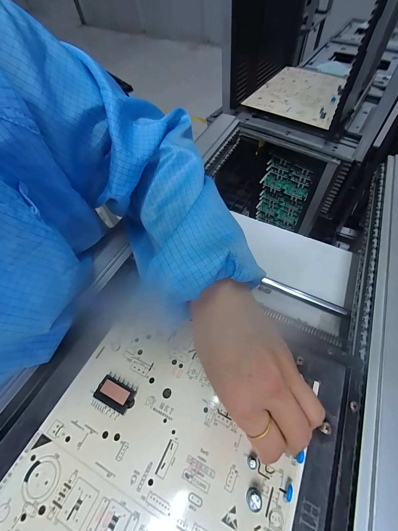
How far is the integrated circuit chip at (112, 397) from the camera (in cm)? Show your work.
Endpoints: (99, 384), (133, 405)
Actual span ~ 3.6 cm
Apparent span = sqrt((133 - 99)**2 + (405 - 384)**2) = 40 px
Focal length ~ 240 px
Depth = focal length * actual span / apparent span = 240 * 3.6 / 40 = 21.6 cm
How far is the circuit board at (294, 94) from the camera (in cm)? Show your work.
Endpoints: (241, 102), (329, 128)
Actual span ~ 21.9 cm
Apparent span = sqrt((329 - 241)**2 + (128 - 102)**2) = 92 px
Depth = focal length * actual span / apparent span = 240 * 21.9 / 92 = 57.1 cm
